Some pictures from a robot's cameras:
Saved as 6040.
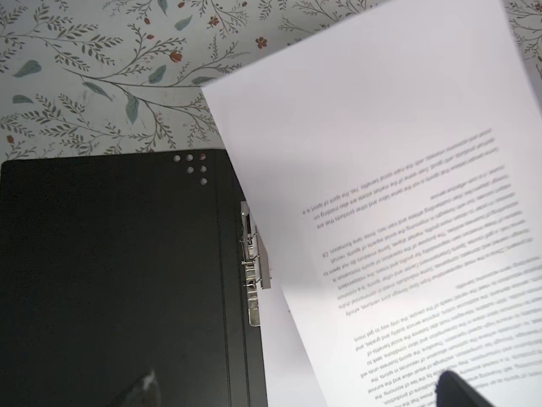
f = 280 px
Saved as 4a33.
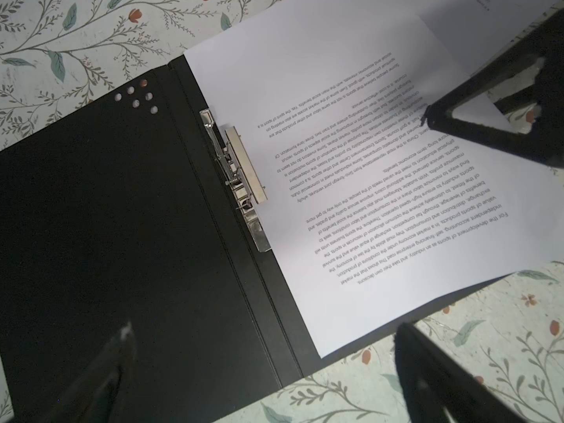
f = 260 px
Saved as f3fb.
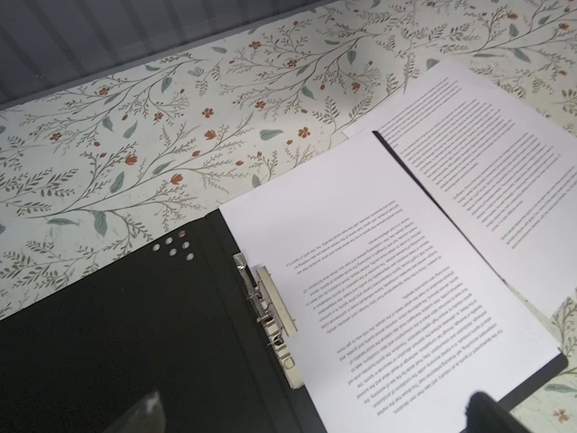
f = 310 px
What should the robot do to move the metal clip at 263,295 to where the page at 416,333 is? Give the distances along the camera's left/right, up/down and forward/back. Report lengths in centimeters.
right 14.7 centimetres / down 3.0 centimetres / back 1.9 centimetres
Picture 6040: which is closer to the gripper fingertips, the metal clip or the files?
the files
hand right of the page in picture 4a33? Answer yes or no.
no
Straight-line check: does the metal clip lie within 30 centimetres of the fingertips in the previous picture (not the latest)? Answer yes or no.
yes
